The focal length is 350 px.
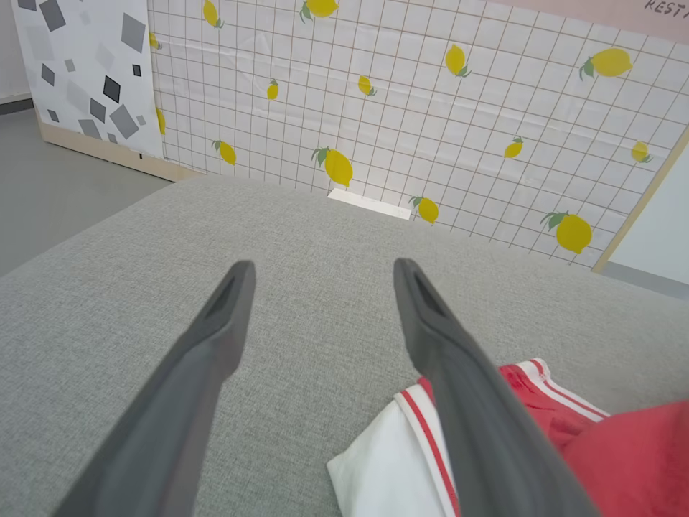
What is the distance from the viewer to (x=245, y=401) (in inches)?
7.90

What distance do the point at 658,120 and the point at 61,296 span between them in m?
1.000

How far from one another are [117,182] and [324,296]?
3.640 feet

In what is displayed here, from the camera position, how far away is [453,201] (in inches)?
35.59

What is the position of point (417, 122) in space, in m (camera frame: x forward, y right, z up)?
(0.823, 0.169, 0.320)

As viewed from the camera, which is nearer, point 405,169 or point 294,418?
point 294,418

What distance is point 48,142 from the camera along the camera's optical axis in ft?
3.953

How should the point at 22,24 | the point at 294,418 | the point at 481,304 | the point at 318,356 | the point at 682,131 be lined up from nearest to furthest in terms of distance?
the point at 294,418 → the point at 318,356 → the point at 481,304 → the point at 682,131 → the point at 22,24

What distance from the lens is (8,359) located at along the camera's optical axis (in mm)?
194

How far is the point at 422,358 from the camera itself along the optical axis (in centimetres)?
8.5

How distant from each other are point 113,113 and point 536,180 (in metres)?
1.221

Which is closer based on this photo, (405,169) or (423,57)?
(423,57)

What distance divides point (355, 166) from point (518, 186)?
1.276 ft

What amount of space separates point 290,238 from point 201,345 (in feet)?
0.884

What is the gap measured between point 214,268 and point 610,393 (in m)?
0.307

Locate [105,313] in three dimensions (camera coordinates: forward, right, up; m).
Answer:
(0.233, -0.170, -0.039)

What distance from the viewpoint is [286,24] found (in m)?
0.772

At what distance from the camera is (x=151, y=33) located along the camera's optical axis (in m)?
0.854

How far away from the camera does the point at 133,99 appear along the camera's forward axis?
3.208 ft

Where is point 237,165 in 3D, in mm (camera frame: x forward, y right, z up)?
(1007, -319, 279)

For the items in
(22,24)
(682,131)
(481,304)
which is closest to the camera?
(481,304)

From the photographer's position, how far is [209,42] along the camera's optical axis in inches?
32.80

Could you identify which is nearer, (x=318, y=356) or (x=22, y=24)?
(x=318, y=356)
